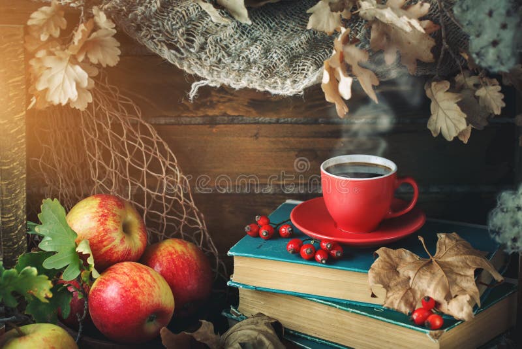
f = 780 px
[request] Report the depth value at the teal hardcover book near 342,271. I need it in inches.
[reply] 29.1
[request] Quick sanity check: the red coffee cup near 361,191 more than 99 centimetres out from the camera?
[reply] No.
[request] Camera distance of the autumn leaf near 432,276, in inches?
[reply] 27.8
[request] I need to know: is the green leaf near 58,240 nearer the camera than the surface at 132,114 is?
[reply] Yes.
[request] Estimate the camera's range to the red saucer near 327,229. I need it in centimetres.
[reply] 78.5
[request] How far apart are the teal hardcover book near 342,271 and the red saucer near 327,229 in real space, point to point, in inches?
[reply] 2.4
